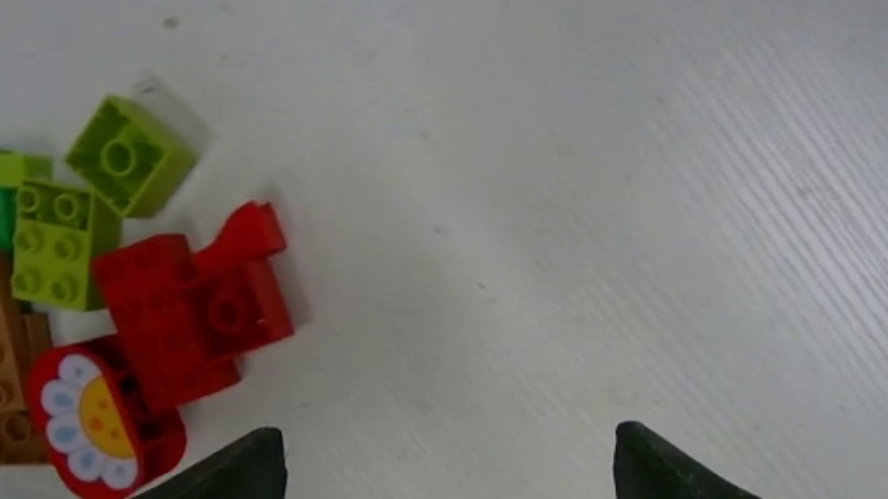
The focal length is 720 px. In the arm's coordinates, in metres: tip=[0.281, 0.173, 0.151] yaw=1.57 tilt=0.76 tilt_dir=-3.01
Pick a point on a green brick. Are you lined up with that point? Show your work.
Green brick: pixel (126, 153)
Where the gripper would land if lowered straight down: (501, 358)
Offset right in the image: about -0.138 m
Offset up in the image: about 0.079 m
Image right, in the arm's axes = (cos(yaw), sin(yaw)) = (cos(1.57), sin(1.57)) = (0.001, 1.000)
Image up, in the arm's axes = (-sin(yaw), cos(yaw)) = (-1.000, 0.001)
Move = offset right * image right + offset up * image up = -0.138 * (0.001, 1.000) + 0.079 * (-1.000, 0.001) = (-0.079, -0.138) m
Goal = tip + move = (0.281, 0.173) + (-0.079, -0.138) = (0.202, 0.035) m
Length of the move = sqrt((-0.079)^2 + (-0.138)^2) = 0.159 m
Lined up (within 0.02 m)? 0.159 >= 0.02, so no
